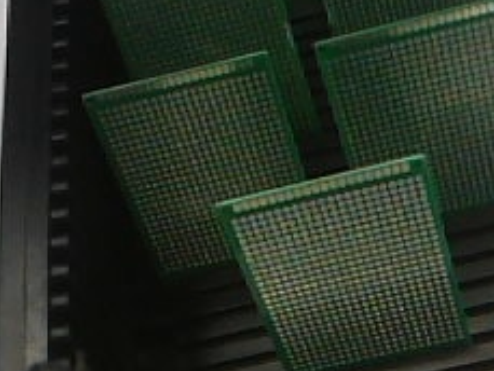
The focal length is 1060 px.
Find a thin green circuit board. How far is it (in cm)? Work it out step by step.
Pixel: (344, 255)
Edge pixels: (252, 292), (448, 247)
Apparent size = √((448 − 252)² + (292 − 247)²) = 201 px
True size ≈ 5.9 cm
Depth = focal length × true size / apparent size = 1060 × 5.9 / 201 = 31.1 cm
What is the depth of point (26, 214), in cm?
30.2
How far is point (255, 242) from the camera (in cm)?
30.0
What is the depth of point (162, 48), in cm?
36.9
